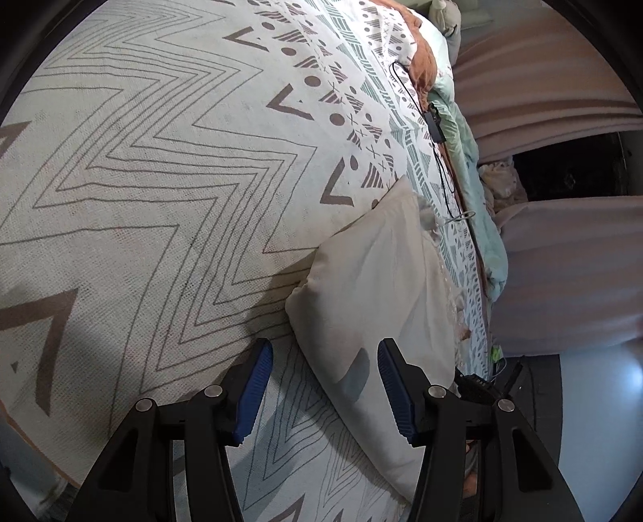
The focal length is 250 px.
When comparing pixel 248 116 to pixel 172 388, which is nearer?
pixel 172 388

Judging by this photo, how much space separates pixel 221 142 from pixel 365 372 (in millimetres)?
155

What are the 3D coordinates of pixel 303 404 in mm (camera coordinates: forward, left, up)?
(130, 12, -73)

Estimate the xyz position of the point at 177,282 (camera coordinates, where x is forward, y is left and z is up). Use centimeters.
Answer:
(8.6, 5.8, -0.2)

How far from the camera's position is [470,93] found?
3.169 ft

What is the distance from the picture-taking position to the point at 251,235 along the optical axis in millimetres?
117

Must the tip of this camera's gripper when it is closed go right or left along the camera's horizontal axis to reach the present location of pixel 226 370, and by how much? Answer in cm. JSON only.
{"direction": "left", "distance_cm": 4.2}

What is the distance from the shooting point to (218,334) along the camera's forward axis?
97mm

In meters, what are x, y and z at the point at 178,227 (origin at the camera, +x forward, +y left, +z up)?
(0.088, 0.060, 0.021)

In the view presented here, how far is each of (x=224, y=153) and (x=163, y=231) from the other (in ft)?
0.177

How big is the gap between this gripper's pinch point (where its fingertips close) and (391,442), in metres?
0.108

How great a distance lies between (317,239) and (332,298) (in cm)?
4.6

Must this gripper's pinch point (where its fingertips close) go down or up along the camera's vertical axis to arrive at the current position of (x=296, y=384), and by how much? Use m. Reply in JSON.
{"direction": "down", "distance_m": 0.024}

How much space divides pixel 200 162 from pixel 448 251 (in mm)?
539

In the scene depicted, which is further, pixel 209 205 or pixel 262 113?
pixel 262 113

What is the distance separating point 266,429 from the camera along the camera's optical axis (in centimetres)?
10.8

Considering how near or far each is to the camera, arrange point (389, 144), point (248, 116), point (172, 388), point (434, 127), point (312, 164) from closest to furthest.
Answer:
point (172, 388) → point (248, 116) → point (312, 164) → point (389, 144) → point (434, 127)

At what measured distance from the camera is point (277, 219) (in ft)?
0.427

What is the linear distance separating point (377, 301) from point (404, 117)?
45.3 centimetres

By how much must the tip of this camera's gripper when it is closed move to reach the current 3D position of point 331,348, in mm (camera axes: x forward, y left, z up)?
(-6, -5, -2)

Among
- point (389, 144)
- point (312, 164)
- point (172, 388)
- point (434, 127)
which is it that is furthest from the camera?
point (434, 127)

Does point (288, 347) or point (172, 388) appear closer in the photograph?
point (172, 388)

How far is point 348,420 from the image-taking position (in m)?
0.144

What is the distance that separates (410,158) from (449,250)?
0.241 meters

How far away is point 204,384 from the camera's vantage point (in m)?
0.088

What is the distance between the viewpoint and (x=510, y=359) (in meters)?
1.783

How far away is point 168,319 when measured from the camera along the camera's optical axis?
8.1 centimetres
